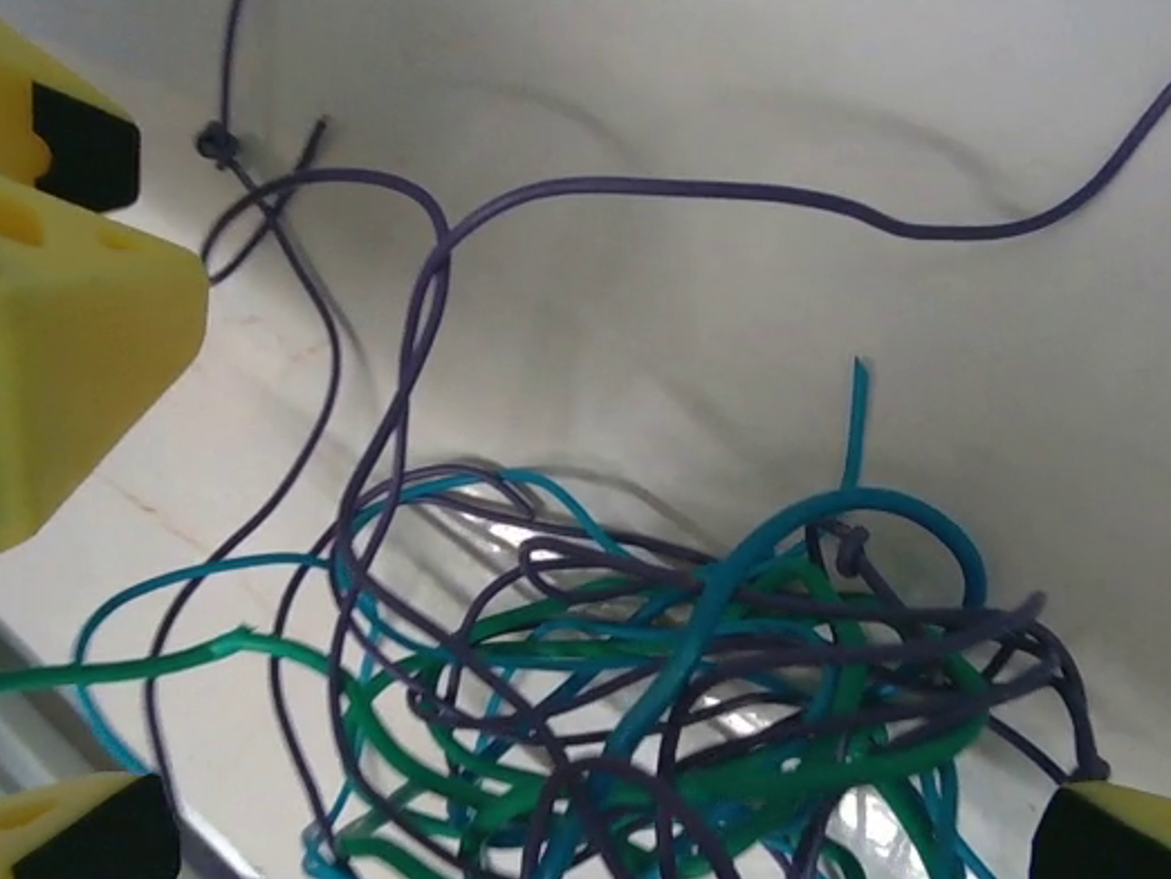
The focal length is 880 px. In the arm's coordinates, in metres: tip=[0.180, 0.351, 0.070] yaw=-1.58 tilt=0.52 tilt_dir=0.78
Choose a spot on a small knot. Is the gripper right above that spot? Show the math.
Small knot: at (218, 146)
Where the gripper would land: (700, 708)
Gap right in the picture ≈ -0.099 m
Gap up in the picture ≈ 0.093 m
Picture right, in the arm's axes = (cos(yaw), sin(yaw)) = (cos(-1.58), sin(-1.58)) = (-0.009, -1.000)
Picture up, in the arm's axes = (-sin(yaw), cos(yaw)) = (1.000, -0.009)
Move = gap right × picture right + gap up × picture up = -0.099 × (-0.009, -1.000) + 0.093 × (1.000, -0.009) = (0.094, 0.098) m
Goal = tip + move = (0.180, 0.351) + (0.094, 0.098) = (0.274, 0.449) m
Distance to move = √(0.094² + 0.098²) = 0.136 m
Lined up (within 0.02 m)? 0.136 ≥ 0.02, so no
